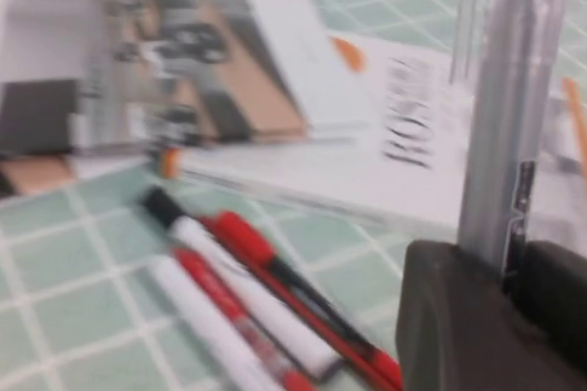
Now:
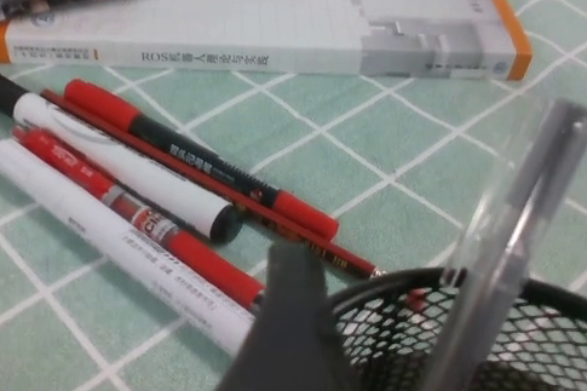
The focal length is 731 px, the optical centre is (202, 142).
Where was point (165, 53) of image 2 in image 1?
[301, 199]
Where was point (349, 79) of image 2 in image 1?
hidden
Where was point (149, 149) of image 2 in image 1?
[276, 286]
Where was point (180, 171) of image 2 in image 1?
[300, 313]
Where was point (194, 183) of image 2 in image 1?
[310, 327]
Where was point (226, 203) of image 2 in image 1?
[334, 353]
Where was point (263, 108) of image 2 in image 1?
[374, 264]
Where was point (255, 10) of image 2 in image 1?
[382, 172]
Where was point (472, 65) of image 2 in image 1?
hidden
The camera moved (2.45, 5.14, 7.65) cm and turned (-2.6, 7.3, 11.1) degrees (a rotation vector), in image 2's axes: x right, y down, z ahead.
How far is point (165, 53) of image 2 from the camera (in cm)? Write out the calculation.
In image 1: (301, 199)
Lens distortion: small
Corrected for the turn = (301, 199) rotated by (2.6, -7.3, -11.1) degrees = (214, 155)
Disparity in y = 155 - 53 = 102 px
Pixels from centre = 155 - 142 = 13 px
Depth = (focal length * move down - pixels from centre * move ahead) / disparity = (731 * 5.14 - 13 * 7.65) / 102 = (3757.34 - 99.45) / 102 = 3657.89 / 102 = 35.9 cm
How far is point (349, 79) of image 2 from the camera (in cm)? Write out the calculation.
In image 1: hidden, so can't triangulate
Depth by eye: about 36.0 cm
